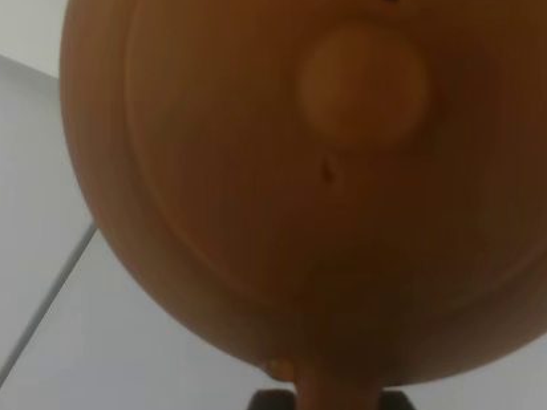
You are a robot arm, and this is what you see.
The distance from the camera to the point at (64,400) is 12.3 in.
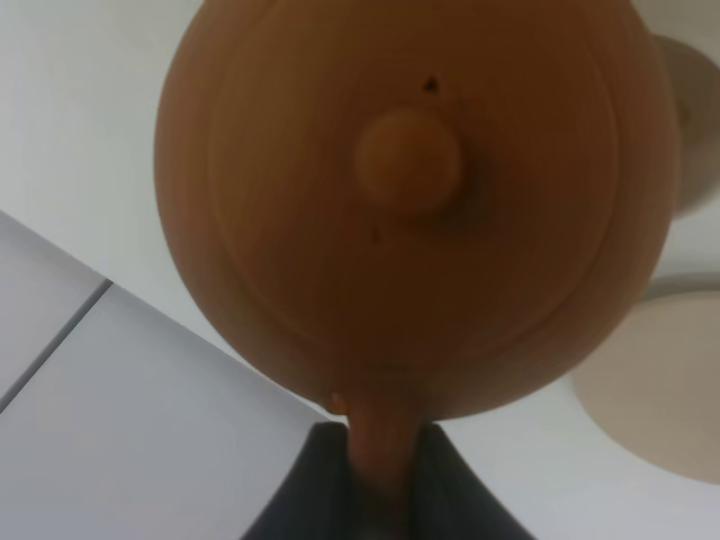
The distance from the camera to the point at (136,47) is 8.8 in.
